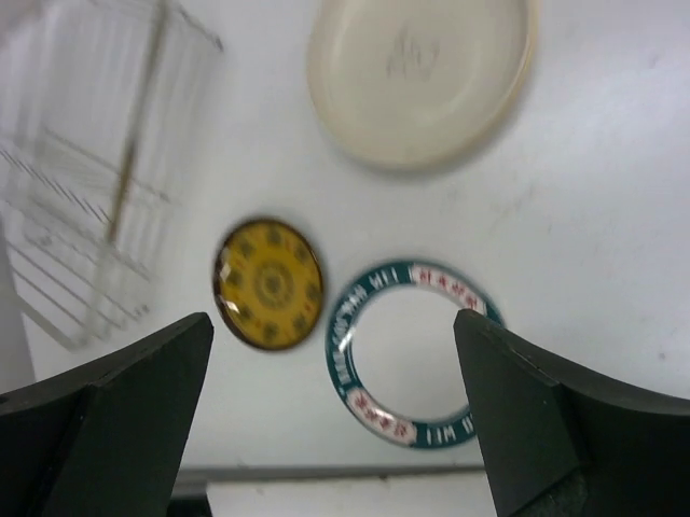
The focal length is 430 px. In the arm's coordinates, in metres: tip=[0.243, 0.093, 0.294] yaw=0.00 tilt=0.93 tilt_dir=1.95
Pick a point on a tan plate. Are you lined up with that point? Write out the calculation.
Tan plate: at (266, 269)
Going straight down, the gripper lands at: (473, 271)
Gap right in the image ≈ -0.224 m
Gap up in the image ≈ 0.000 m
Image right, in the arm's axes = (cos(yaw), sin(yaw)) = (cos(0.00), sin(0.00)) = (1.000, 0.000)
Image up, in the arm's axes = (-sin(yaw), cos(yaw)) = (0.000, 1.000)
Move = gap right * image right + gap up * image up = -0.224 * (1.000, 0.000) + 0.000 * (0.000, 1.000) = (-0.224, 0.000) m
New position = tip + move = (0.243, 0.093) + (-0.224, 0.000) = (0.019, 0.093) m
Distance to move = sqrt((-0.224)^2 + 0.000^2) = 0.224 m
Lined up (within 0.02 m)? 0.224 >= 0.02, so no
